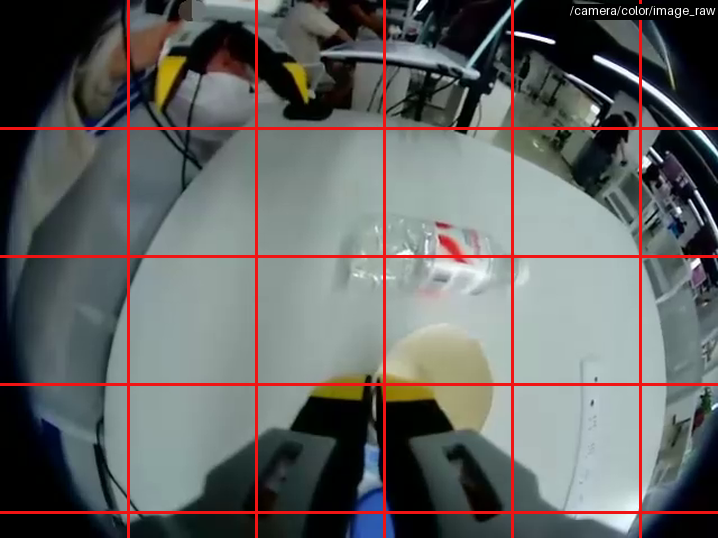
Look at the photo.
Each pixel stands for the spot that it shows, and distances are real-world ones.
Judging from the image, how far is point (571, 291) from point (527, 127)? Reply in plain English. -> Measured in 3D, the distance from point (571, 291) to point (527, 127) is 4.49 m.
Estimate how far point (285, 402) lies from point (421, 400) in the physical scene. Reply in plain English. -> Measured in 3D, the distance from point (421, 400) to point (285, 402) is 0.12 m.
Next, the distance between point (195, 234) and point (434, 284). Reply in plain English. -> The vector from point (195, 234) to point (434, 284) has a length of 0.26 m.
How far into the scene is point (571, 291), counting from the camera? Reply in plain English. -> Measured from the camera, point (571, 291) is 0.24 m away.
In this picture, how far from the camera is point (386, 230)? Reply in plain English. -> The depth of point (386, 230) is 0.20 m.
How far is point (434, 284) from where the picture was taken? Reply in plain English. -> Judging by eye, point (434, 284) is 0.19 m from the camera.
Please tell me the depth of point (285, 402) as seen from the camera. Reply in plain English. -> From where the picture was taken, point (285, 402) is about 0.16 m away.
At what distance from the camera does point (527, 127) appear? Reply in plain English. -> In this image, the depth of point (527, 127) is roughly 2.88 m.
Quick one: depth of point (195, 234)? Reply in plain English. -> The image puts point (195, 234) at a depth of 0.22 m.
